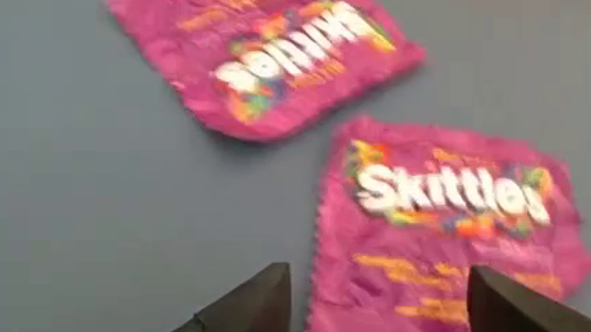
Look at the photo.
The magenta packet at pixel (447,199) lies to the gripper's right.
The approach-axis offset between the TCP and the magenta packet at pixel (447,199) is 0.029 m.
